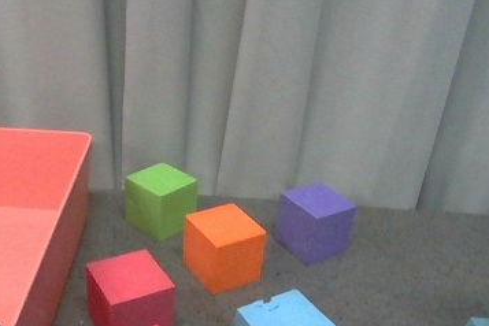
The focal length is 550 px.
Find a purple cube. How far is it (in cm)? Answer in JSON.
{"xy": [314, 217], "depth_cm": 57.4}
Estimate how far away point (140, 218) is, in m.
0.638
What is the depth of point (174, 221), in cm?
63.0
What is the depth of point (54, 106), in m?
0.669
